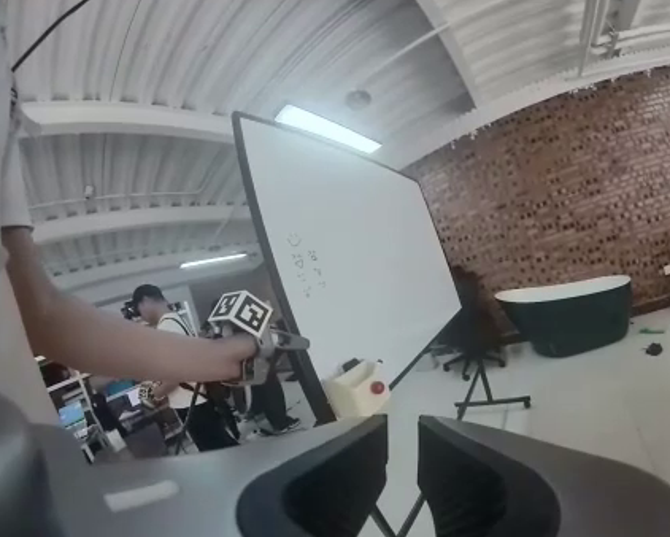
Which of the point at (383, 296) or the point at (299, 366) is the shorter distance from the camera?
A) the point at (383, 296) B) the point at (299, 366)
B
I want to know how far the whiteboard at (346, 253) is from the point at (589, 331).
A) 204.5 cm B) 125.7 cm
A
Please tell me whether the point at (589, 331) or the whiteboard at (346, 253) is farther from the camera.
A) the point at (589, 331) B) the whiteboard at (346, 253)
A
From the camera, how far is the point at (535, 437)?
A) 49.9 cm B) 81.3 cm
B
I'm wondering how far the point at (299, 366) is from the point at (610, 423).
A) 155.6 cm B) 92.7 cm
A
